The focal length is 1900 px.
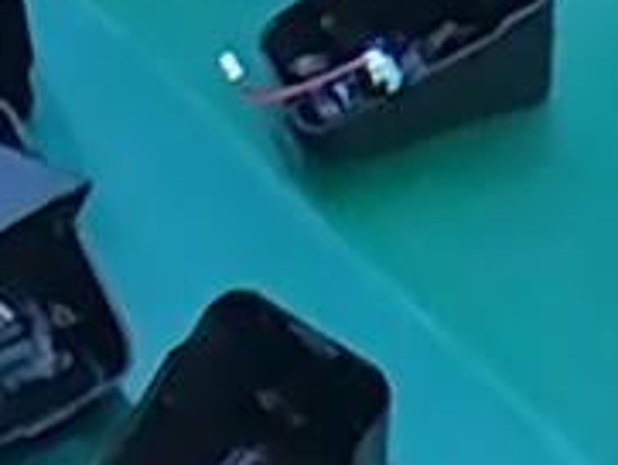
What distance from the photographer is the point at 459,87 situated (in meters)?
0.45

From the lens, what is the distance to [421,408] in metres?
0.41

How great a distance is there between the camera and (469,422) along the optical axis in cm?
41.3

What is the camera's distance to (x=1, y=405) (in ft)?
1.33

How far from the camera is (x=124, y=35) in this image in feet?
1.59

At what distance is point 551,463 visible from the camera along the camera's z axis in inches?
16.18

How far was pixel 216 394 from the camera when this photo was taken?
0.37 metres

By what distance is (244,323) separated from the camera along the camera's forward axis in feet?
1.21
